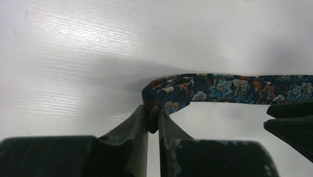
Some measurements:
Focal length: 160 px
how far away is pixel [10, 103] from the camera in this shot about 0.167 m
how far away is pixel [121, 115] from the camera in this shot about 0.206 m
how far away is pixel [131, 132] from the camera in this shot about 0.083 m
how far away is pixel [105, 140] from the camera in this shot about 0.070 m
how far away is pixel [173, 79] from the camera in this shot about 0.193 m
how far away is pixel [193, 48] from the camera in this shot about 0.218 m
